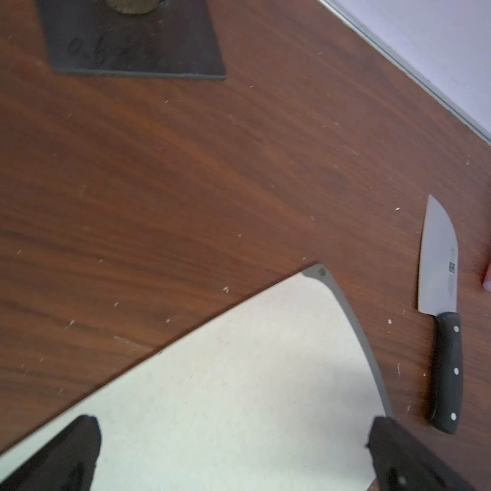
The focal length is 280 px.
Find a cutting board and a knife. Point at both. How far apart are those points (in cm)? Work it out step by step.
Cutting board: pixel (251, 408), depth ≈ 22.8 cm
Knife: pixel (436, 302), depth ≈ 33.7 cm
Difference across the image ≈ 24.3 cm
Depth difference = 33.7 − 22.8 = 10.9 cm
Straight-line distance = √(difference across the image² + depth difference²) = √(24.3² + 10.9²) = 26.6 cm
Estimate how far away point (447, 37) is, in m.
0.39
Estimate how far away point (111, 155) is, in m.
0.21
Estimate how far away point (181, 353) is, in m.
0.21
